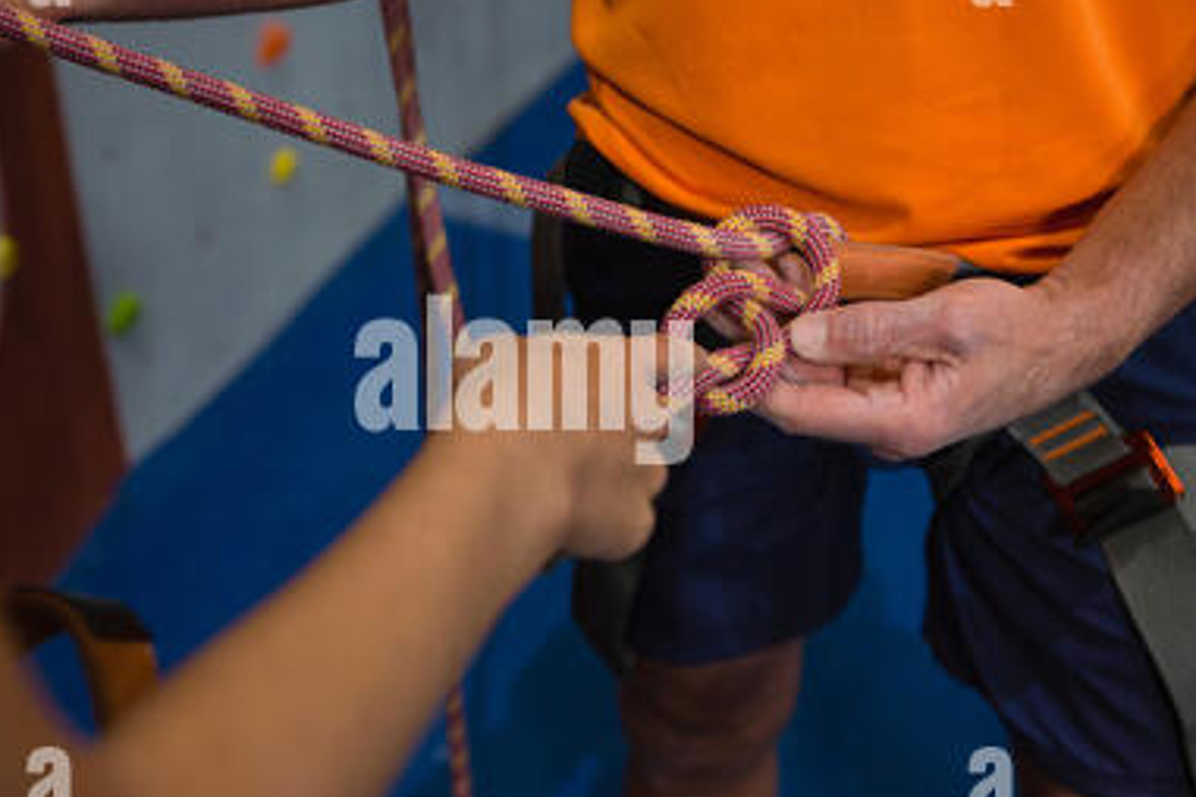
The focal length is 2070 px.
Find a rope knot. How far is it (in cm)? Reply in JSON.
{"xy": [758, 299], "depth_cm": 98.7}
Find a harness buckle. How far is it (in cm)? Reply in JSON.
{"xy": [1119, 491], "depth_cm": 100.8}
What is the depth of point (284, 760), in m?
0.70
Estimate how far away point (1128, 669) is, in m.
1.04
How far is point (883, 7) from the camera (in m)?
0.98
